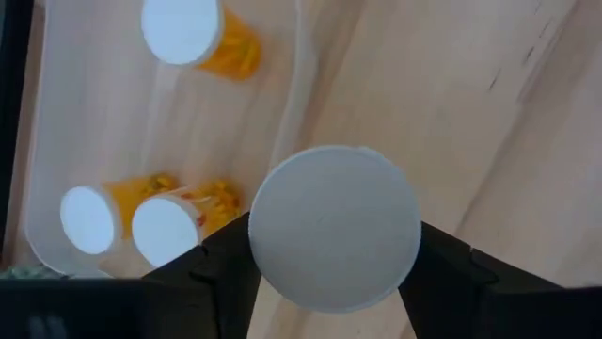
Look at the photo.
From this photo, how wide is the white cap at pixel x=335, y=219? I need it in cm. Round it.
5
depth of the white cap at pixel x=335, y=219
I need it in cm. Round it.
8
